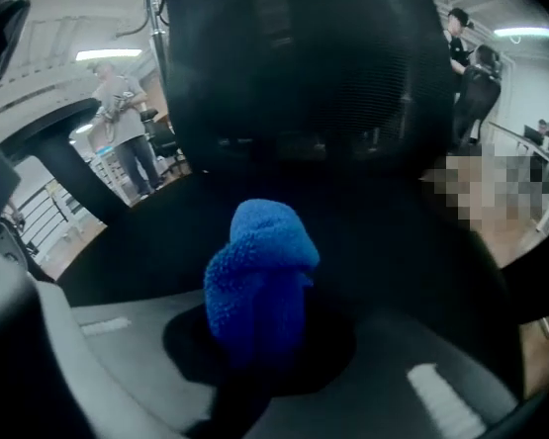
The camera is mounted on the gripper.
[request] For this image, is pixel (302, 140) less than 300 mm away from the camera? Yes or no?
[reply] yes
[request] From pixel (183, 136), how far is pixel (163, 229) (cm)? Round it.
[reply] I get 19 cm.
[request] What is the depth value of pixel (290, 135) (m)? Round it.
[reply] Roughly 0.21 m from the viewpoint.
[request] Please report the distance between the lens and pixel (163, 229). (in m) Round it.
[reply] I'd estimate 0.18 m.
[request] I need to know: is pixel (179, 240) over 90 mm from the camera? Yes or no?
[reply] yes
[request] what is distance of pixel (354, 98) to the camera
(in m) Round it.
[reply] The depth is 0.15 m.
